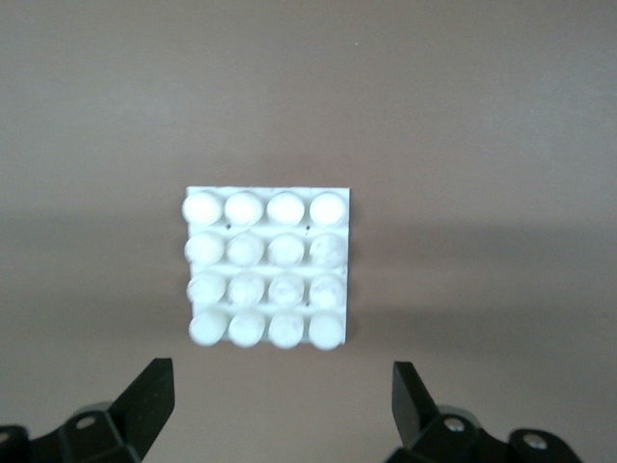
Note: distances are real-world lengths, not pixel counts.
### Judging from the image, how far is the spot at pixel <58, 432> from the spot at pixel <484, 262>?
11.1 in

### Compute the depth of the spot at pixel <492, 103> in camera coordinates.
10.7 in

### i need the depth for the spot at pixel <520, 79>
10.6 in

### Distance of the spot at pixel <520, 79> relative to the spot at pixel <61, 283>?
15.7 in

### Looking at this photo, what's the depth of the spot at pixel <58, 432>?
4.0 in

### Tell me the distance from the viewpoint to the spot at pixel <61, 283>.
12.4 in

